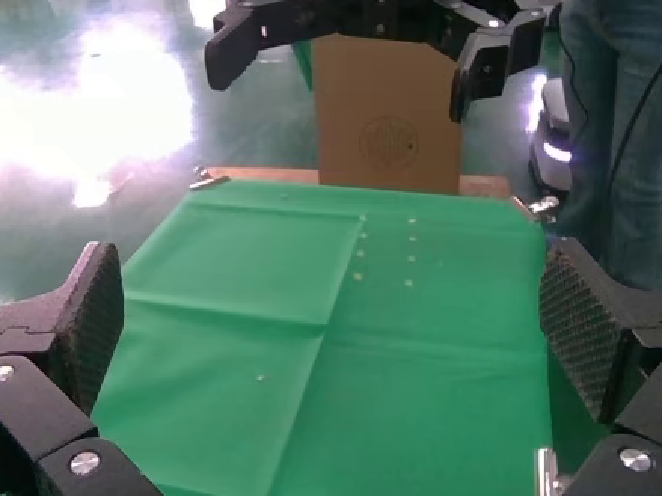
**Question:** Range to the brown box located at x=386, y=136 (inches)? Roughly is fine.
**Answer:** 71 in

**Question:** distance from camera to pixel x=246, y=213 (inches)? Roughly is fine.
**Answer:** 41 in

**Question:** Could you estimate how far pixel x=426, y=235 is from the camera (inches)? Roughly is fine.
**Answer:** 40 in

